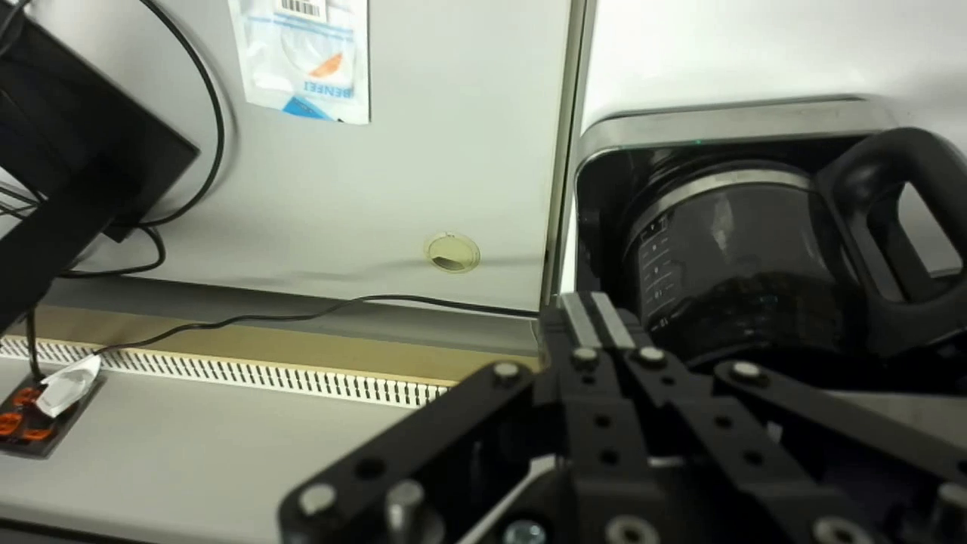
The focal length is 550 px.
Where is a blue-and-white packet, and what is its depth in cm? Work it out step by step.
Location: (302, 63)
Opposite edges: (239, 62), (369, 62)
Size in pixels = 369 - 239 = 130 px
Physical size ≈ 14.4 cm
Depth = focal length × physical size / size in pixels = 550 × 14.4 / 130 = 60.9 cm
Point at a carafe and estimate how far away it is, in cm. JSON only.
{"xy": [736, 258], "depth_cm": 30.4}
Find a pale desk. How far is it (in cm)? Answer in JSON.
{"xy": [468, 113], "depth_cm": 59.2}
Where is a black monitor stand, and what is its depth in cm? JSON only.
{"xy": [84, 159], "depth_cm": 71.0}
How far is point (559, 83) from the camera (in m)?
0.553
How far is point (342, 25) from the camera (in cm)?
54.8
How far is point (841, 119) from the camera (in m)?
0.354
